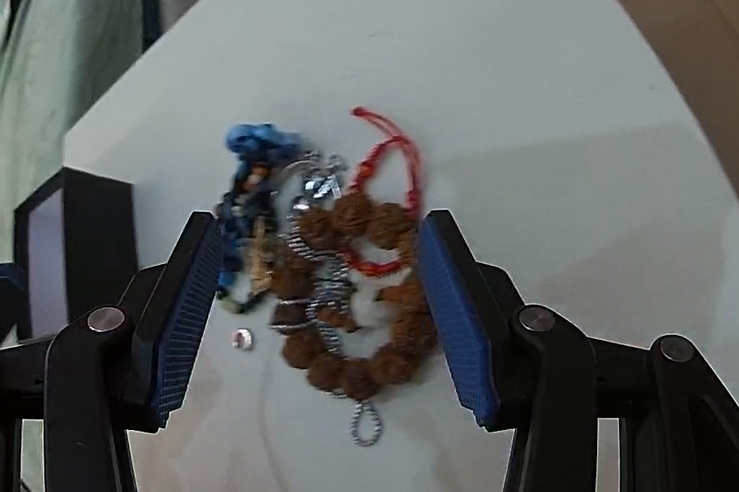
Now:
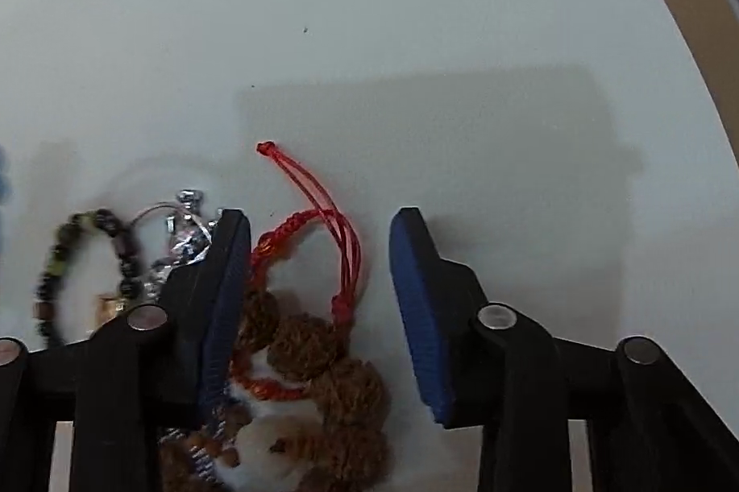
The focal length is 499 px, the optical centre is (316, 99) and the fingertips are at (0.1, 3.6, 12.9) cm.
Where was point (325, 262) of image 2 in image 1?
[400, 169]
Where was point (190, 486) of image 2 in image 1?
[320, 354]
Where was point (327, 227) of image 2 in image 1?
[400, 148]
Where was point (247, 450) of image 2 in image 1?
[360, 308]
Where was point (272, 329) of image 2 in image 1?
[369, 216]
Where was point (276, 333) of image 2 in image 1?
[372, 217]
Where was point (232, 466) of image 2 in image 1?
[350, 330]
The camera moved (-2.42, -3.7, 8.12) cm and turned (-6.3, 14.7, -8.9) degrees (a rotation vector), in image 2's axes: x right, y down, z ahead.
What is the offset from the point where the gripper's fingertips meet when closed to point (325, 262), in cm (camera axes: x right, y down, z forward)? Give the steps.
In image 1: (400, 169)
Lens distortion: small
Corrected for the turn = (400, 169) rotated by (6.3, -14.7, 8.9) degrees = (264, 115)
Disparity in y = 115 - 262 = -147 px
Pixels from centre = 115 - 99 = 16 px
Depth = (focal length * move down - pixels from centre * move ahead) / disparity = (499 * (-3.7) - 16 * 8.12) / (-147) = (-1846.3 - 129.92) / (-147) = -1976.22 / (-147) = 13.4 cm
Right of the camera ≈ 0.3 cm
Down from the camera ≈ 4.6 cm
Offset = (right, down, depth) - fingertips = (0.3, 4.6, 13.4) - (0.1, 3.6, 12.9) = (0.2, 1.0, 0.5) cm
Would the fingertips close on that exact spot? maybe
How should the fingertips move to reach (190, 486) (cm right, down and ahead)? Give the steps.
In image 1: (320, 354)
Lens distortion: too large to triangulate
Depth ≈ 11.8 cm
Right of the camera ≈ -4.0 cm
Down from the camera ≈ 12.2 cm
Offset = (right, down, depth) - fingertips = (-4.0, 12.2, 11.8) - (0.1, 3.6, 12.9) = (-4.1, 8.6, -1.1) cm
Would the fingertips close on that exact spot? no
